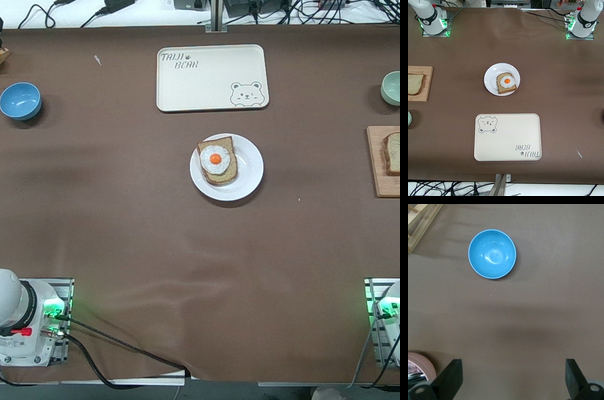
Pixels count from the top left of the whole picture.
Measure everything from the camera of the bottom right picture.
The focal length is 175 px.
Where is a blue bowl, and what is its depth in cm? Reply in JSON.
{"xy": [492, 254], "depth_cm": 52.6}
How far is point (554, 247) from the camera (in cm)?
52.6
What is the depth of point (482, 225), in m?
0.524
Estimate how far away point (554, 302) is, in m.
0.551
